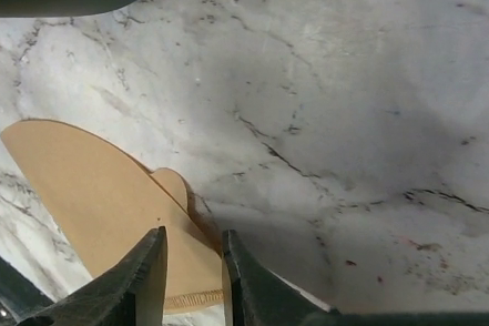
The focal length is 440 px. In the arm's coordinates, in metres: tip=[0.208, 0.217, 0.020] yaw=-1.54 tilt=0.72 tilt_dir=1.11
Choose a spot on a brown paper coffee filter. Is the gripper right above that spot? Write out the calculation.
Brown paper coffee filter: pixel (98, 193)
Where the gripper would land: (210, 226)
Error right in the picture ≈ -0.062 m
Error up in the picture ≈ -0.009 m (as if seen from straight overhead; perspective puts the point's pixel above the landing spot)
Picture right, in the arm's axes = (cos(yaw), sin(yaw)) = (cos(-1.54), sin(-1.54)) = (0.031, -1.000)
Picture up, in the arm's axes = (-sin(yaw), cos(yaw)) = (1.000, 0.031)
Move = error right × picture right + error up × picture up = -0.062 × (0.031, -1.000) + (-0.009) × (1.000, 0.031) = (-0.011, 0.062) m
New position = tip + move = (0.208, 0.217) + (-0.011, 0.062) = (0.197, 0.279) m
Distance to move = √((-0.011)² + 0.062²) = 0.063 m
Lined up (within 0.02 m)? 0.063 ≥ 0.02, so no
